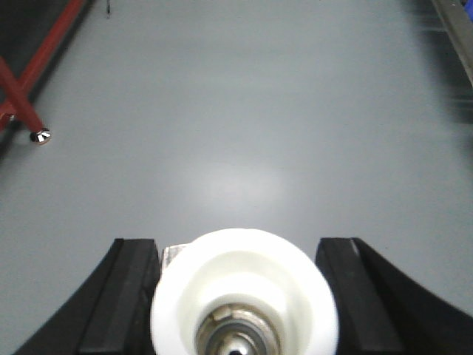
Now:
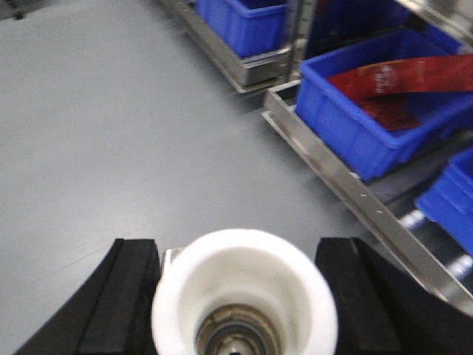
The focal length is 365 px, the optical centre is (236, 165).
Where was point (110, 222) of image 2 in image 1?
[164, 168]
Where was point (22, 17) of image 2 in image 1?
out of view
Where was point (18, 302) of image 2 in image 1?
[80, 221]
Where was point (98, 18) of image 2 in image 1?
out of view
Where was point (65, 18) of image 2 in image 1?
out of view
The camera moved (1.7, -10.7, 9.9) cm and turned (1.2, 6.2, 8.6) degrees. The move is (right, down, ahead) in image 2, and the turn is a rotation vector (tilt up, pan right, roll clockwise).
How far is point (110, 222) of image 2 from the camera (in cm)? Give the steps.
Same point in image 1: (164, 168)
Lens distortion: small
With the camera's turn undone = (164, 168) rotated by (-1.2, -6.2, -8.6) degrees = (124, 190)
Parallax in y = 190 - 222 = -32 px
Pixels from centre = 190 - 165 = 25 px
Depth = (focal length * move down - pixels from centre * move ahead) / parallax = (365 * (-10.7) - 25 * 9.9) / (-32) = (-3905.5 - 247.5) / (-32) = -4153 / (-32) = 129.8 cm
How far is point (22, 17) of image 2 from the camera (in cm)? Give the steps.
Same point in image 1: out of view, so can't triangulate
Estimated depth ≈ 206.4 cm
